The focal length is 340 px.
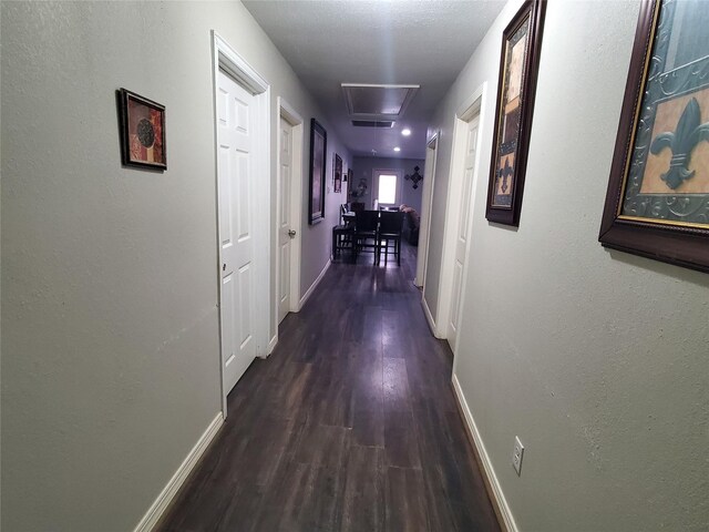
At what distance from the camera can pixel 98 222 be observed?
0.96 m

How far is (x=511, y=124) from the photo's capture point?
1.57 metres

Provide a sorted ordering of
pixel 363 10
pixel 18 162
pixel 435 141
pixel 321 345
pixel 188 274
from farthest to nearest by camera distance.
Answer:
pixel 435 141
pixel 321 345
pixel 363 10
pixel 188 274
pixel 18 162

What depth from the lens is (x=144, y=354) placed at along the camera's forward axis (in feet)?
3.94

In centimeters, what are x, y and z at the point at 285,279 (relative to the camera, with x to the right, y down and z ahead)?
(-70, 14, 340)

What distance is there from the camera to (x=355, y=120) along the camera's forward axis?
15.9 ft

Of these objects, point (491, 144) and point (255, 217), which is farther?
point (255, 217)

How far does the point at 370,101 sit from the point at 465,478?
142 inches

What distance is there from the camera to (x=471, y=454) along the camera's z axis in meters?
1.75

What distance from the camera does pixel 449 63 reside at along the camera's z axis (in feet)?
8.43

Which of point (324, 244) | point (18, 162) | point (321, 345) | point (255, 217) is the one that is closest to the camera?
point (18, 162)

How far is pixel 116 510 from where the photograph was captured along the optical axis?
3.64 ft

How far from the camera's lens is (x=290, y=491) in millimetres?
1498

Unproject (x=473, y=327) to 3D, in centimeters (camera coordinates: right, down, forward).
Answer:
(71, 37, 199)

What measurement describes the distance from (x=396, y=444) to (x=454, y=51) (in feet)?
8.43

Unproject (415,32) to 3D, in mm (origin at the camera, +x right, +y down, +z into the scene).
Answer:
(387, -1468, 2111)

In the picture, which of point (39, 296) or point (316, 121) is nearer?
point (39, 296)

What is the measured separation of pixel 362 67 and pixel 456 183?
4.02 feet

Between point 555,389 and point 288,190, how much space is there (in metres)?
2.77

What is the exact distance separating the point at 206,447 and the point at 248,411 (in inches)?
13.4

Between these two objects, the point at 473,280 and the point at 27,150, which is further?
the point at 473,280

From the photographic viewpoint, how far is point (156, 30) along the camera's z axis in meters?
1.16

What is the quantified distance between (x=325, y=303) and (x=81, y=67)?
11.0 feet
